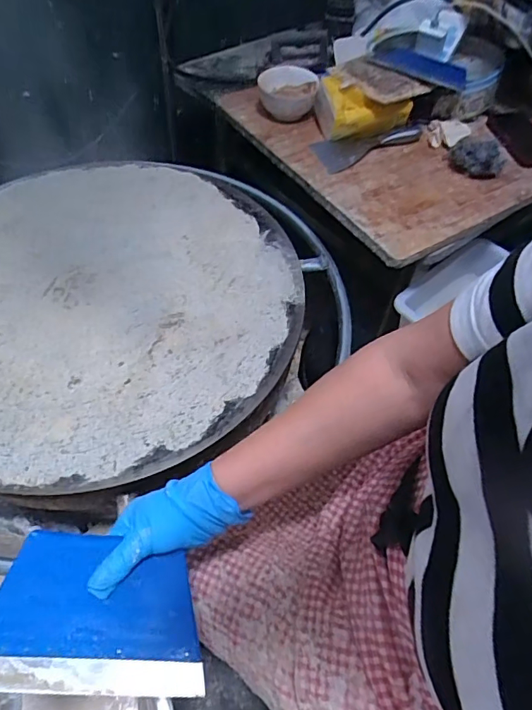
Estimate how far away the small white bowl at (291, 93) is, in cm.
92.6
